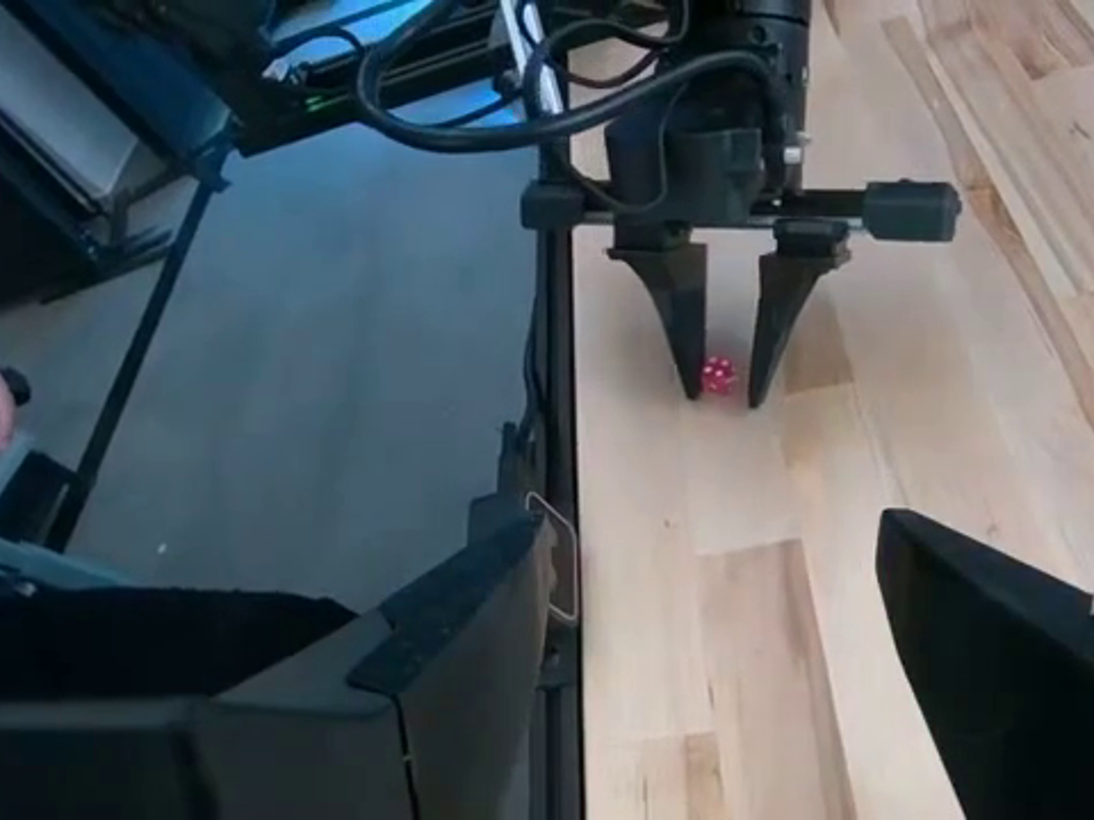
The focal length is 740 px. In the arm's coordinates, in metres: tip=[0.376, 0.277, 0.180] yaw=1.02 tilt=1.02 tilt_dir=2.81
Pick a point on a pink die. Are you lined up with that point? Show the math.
Pink die: at (719, 374)
Going straight down, the gripper lands at: (869, 762)
Gap right in the image ≈ -0.040 m
Gap up in the image ≈ 0.167 m
Image right, in the arm's axes = (cos(yaw), sin(yaw)) = (cos(1.02), sin(1.02)) = (0.523, 0.852)
Image up, in the arm's axes = (-sin(yaw), cos(yaw)) = (-0.852, 0.523)
Move = gap right × image right + gap up × image up = -0.040 × (0.523, 0.852) + 0.167 × (-0.852, 0.523) = (-0.163, 0.053) m
Goal = tip + move = (0.376, 0.277) + (-0.163, 0.053) = (0.213, 0.330) m
Distance to move = √((-0.163)² + 0.053²) = 0.171 m
Lined up (within 0.02 m)? 0.171 ≥ 0.02, so no
